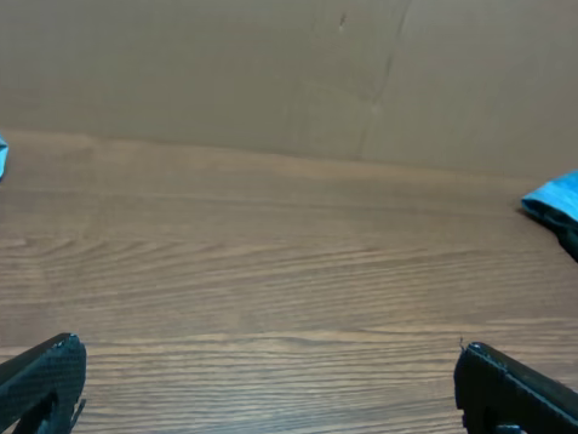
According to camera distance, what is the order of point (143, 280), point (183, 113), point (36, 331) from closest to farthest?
1. point (36, 331)
2. point (143, 280)
3. point (183, 113)

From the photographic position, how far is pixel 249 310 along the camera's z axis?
1.121ft

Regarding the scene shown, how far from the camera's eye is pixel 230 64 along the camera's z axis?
56.4 cm

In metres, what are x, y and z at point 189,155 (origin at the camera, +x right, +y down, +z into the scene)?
(-0.146, -0.090, 0.571)

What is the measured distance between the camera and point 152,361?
277 millimetres

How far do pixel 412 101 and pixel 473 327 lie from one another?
16.65 inches

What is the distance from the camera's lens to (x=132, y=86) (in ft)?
1.773

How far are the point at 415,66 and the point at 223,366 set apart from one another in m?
0.567

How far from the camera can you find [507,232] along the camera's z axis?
600 mm

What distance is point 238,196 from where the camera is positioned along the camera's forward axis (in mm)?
504

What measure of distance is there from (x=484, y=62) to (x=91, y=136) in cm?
64.7

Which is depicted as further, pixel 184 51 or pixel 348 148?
pixel 348 148

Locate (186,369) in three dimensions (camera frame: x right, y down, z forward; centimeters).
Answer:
(-7.4, 10.9, 27.8)

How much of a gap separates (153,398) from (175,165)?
346mm

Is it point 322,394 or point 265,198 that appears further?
point 265,198

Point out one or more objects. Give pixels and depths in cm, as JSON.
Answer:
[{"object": "brown cardboard wall", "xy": [273, 72], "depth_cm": 58.7}]

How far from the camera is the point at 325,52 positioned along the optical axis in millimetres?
594

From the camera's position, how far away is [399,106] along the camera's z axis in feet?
2.226
